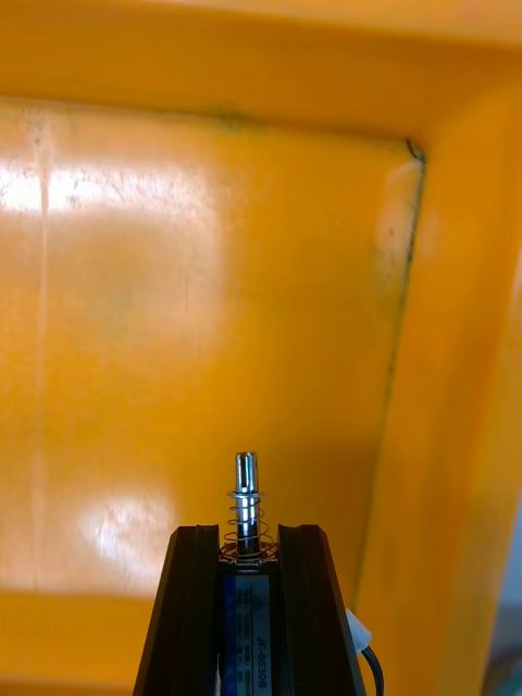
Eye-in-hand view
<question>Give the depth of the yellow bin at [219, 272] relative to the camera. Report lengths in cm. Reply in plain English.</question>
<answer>17.9 cm, roughly.</answer>
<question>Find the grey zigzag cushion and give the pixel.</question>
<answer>The camera can't see the grey zigzag cushion from here.</answer>
